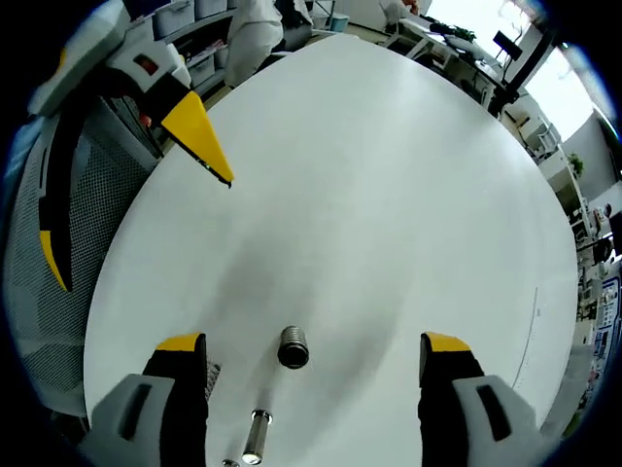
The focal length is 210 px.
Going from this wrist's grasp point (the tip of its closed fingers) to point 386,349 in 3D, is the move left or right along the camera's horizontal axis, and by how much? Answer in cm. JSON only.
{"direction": "right", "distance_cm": 5.5}

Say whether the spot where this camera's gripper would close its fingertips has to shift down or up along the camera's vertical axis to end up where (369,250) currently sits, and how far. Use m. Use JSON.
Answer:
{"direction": "up", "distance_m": 0.054}

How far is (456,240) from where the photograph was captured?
0.594ft

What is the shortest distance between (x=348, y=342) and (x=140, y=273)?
0.193 m

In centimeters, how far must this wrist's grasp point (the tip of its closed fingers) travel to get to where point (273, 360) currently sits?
4.6

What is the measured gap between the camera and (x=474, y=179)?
21.4 cm

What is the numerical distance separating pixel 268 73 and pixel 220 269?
11.21 inches

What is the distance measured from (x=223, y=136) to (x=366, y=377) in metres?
0.267

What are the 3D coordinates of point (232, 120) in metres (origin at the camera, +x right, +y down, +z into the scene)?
(-0.094, -0.138, 0.192)

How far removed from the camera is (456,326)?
155mm

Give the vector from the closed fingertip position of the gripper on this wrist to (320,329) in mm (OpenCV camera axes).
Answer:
(0, 5, 20)

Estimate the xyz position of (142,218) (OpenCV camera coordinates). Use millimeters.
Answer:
(-171, -23, 150)

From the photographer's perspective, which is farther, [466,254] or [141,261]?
[466,254]

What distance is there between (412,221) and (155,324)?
253mm

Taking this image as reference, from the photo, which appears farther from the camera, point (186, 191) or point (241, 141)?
point (241, 141)

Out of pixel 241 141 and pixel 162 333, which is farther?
pixel 241 141

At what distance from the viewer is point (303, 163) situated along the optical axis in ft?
0.600

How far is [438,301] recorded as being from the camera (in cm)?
16.1

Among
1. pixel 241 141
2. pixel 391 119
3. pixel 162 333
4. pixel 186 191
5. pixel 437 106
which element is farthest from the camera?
pixel 437 106

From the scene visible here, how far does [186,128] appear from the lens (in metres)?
0.066

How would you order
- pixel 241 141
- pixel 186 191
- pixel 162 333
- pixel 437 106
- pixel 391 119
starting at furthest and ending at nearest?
pixel 437 106 > pixel 391 119 > pixel 241 141 > pixel 186 191 > pixel 162 333

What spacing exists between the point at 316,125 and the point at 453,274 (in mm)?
214

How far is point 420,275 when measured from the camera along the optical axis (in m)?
0.166

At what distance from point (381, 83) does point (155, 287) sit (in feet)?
1.328

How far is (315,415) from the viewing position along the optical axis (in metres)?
0.123

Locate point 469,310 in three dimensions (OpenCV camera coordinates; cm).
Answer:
(16.4, 7.3, 16.1)

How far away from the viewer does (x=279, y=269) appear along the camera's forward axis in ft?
0.506
